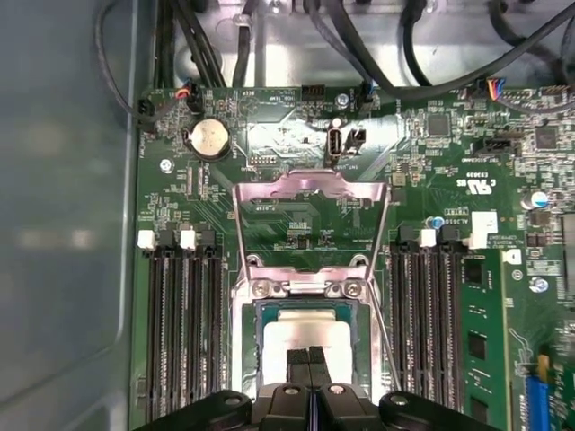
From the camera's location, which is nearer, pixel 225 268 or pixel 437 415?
pixel 437 415

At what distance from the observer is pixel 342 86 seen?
196mm

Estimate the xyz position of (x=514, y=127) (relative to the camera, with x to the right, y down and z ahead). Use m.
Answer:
(0.124, -0.050, 0.192)

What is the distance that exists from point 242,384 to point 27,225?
12.1 cm

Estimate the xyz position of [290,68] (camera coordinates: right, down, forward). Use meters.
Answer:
(0.003, -0.090, 0.211)

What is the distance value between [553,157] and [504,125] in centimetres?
3.1

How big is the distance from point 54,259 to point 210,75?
0.132 m

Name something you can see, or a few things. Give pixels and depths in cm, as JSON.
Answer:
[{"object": "cpu cover", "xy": [309, 184], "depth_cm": 18.7}]

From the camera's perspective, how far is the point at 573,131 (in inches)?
7.51

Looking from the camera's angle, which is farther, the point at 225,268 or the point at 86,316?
the point at 225,268

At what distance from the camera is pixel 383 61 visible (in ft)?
0.689

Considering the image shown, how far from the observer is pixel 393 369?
179 mm

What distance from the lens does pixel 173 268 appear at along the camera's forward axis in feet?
0.599

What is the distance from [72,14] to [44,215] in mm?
82

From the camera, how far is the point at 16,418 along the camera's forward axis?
11.1 cm

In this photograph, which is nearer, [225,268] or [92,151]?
[92,151]

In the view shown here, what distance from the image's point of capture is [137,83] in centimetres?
19.3

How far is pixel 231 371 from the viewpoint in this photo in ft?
0.591
